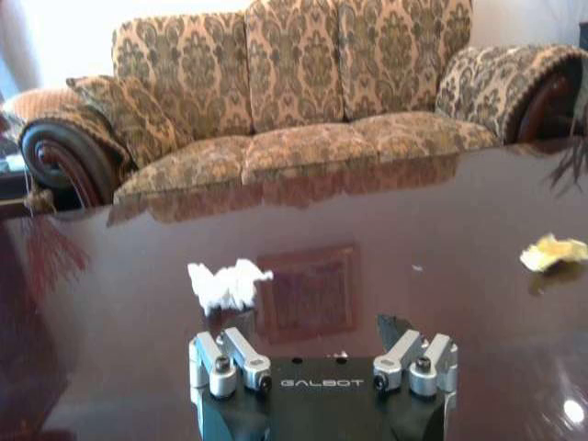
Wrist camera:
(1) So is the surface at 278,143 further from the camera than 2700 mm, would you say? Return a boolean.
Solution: False
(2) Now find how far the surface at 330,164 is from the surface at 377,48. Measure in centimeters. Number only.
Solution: 84.8
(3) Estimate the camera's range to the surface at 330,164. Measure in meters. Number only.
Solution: 1.221
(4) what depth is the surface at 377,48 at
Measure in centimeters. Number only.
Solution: 173.4
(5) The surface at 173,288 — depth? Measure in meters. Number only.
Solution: 0.500
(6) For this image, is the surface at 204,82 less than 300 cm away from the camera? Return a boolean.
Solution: True
